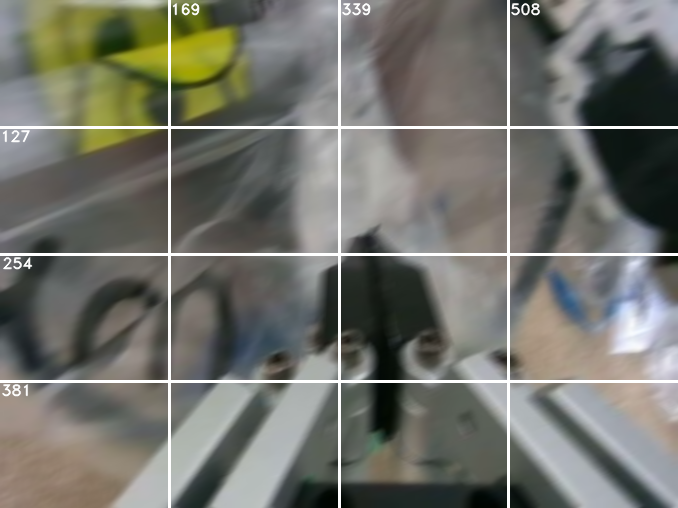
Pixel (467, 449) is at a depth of 7 cm.
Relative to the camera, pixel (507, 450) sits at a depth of 6 cm.
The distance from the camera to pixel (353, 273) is 11 cm.
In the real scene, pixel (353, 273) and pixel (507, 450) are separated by 6 cm, point to point.
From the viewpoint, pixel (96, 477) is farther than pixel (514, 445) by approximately 28 cm.
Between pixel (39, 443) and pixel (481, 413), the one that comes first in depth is pixel (481, 413).
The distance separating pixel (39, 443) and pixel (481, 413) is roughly 42 cm.
